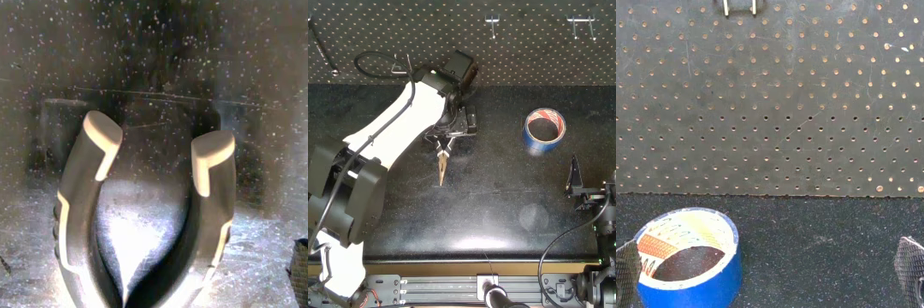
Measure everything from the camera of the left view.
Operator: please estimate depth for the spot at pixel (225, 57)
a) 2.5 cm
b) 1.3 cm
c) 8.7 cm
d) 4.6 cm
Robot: c
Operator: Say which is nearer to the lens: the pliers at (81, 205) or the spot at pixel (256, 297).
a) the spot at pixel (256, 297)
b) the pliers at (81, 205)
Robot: b
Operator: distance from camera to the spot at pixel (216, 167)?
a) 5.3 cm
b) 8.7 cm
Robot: b
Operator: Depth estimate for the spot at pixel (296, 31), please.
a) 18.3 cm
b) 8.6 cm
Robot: b
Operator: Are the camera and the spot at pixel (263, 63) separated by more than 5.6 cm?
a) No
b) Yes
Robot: b
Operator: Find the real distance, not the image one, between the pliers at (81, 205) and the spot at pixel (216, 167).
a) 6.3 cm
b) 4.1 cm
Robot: b
